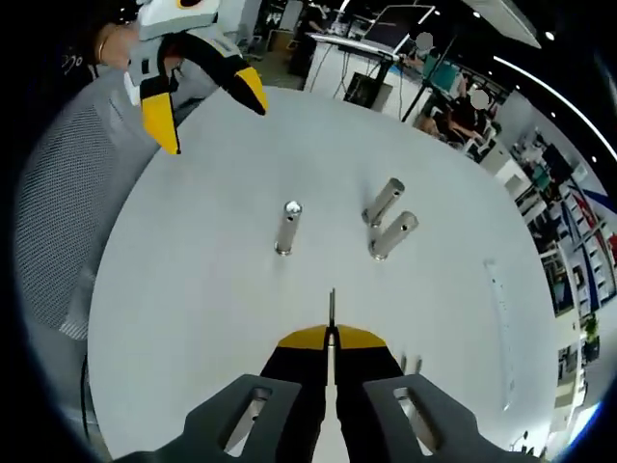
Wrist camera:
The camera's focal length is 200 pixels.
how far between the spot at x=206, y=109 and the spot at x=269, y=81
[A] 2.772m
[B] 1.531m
A
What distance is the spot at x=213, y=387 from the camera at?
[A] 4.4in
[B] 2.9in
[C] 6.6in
A
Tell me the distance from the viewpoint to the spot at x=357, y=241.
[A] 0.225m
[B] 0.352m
A
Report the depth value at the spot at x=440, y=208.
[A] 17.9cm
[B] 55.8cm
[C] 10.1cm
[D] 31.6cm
D
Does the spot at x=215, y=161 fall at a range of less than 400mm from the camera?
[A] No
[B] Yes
B
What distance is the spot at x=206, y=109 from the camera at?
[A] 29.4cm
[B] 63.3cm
A
